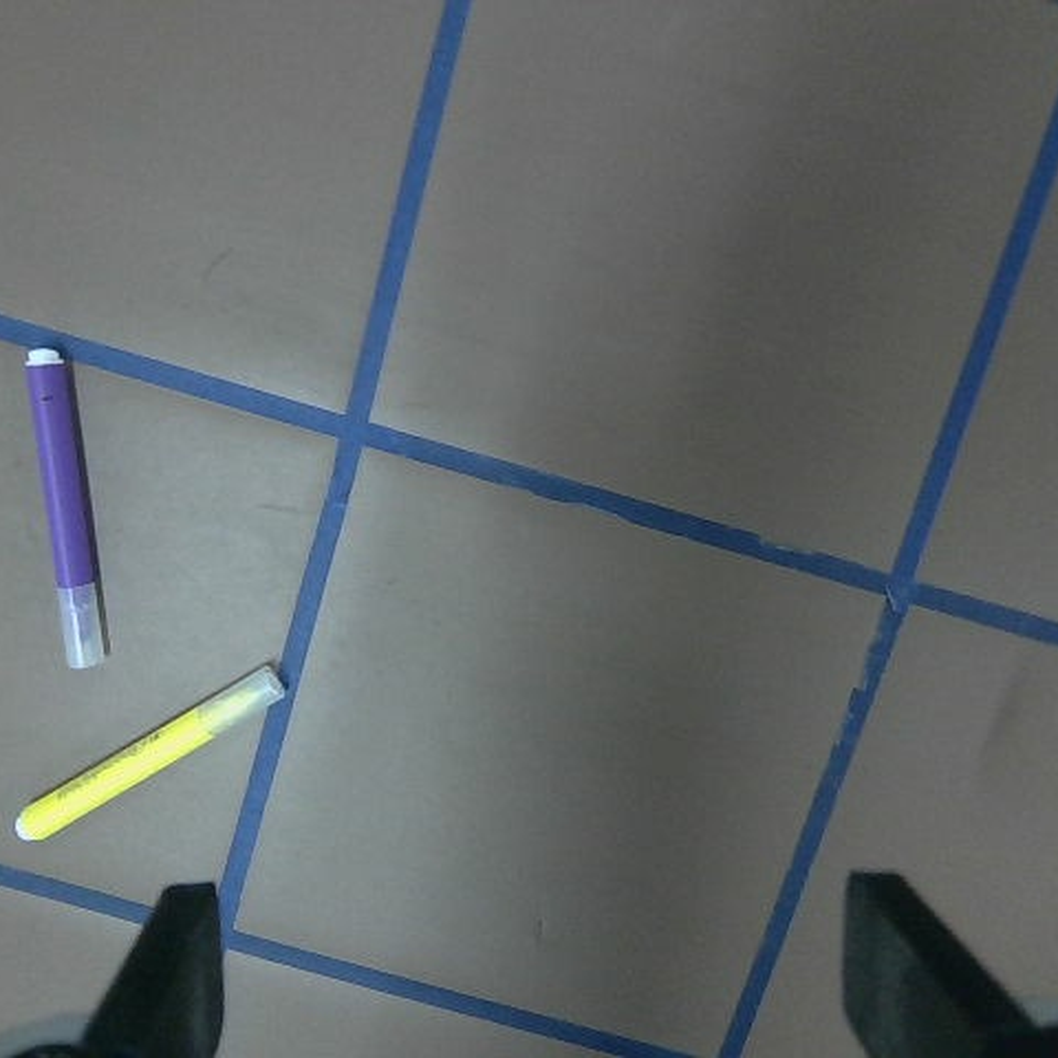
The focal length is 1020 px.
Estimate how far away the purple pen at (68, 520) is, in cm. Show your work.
Actual size ≈ 13.4 cm
Opposite edges: (44, 350), (89, 666)
Size in the image = √((89 − 44)² + (666 − 350)²) = 319 px
Depth = focal length × actual size ÷ size in the image = 1020 × 13.4 ÷ 319 = 42.8 cm
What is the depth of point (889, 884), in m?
0.138
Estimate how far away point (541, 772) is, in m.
0.451
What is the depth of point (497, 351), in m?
0.421
